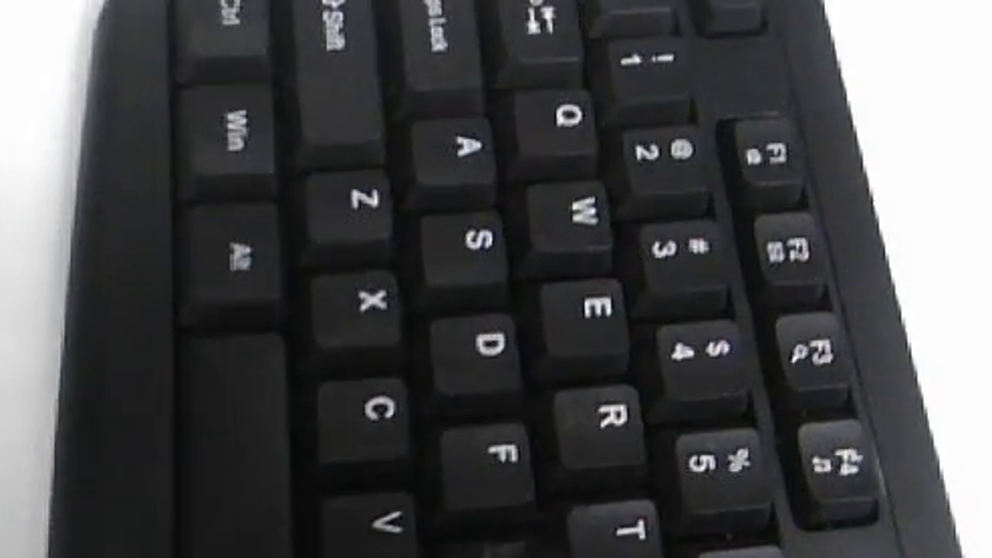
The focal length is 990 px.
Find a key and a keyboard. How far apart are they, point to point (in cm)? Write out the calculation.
Key: pixel (224, 123), depth ≈ 17.6 cm
Keyboard: pixel (484, 248), depth ≈ 17.0 cm
Difference across the image ≈ 5.1 cm
Depth difference = 17.6 - 17.0 = 0.6 cm
Straight-line distance = √(difference across the image² + depth difference²) = √(5.1² + 0.6²) = 5.1 cm
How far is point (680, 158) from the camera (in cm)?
17.9
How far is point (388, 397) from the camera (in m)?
0.160
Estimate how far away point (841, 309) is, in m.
0.174
